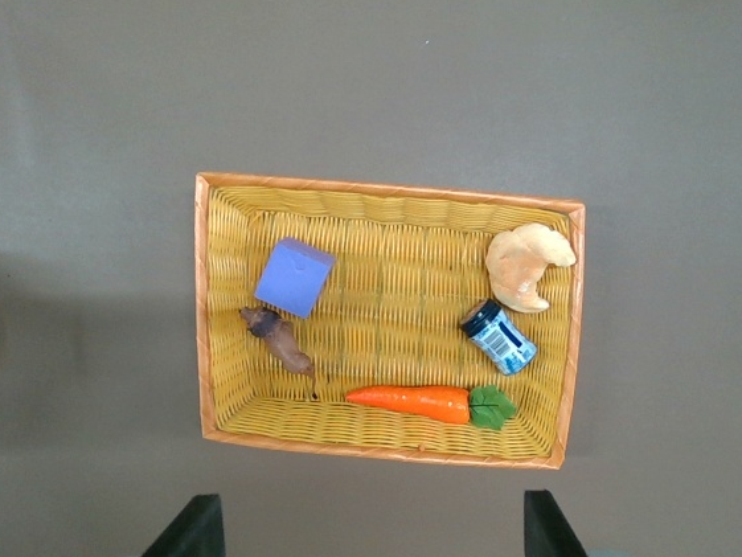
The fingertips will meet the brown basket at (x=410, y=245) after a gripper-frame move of 1.6 cm right, 8.7 cm up and 41.9 cm forward.
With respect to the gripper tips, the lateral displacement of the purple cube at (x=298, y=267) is 9.8 cm left.
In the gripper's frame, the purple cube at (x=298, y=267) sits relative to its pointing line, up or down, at 6.4 cm up.
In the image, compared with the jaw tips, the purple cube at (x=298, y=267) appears higher.
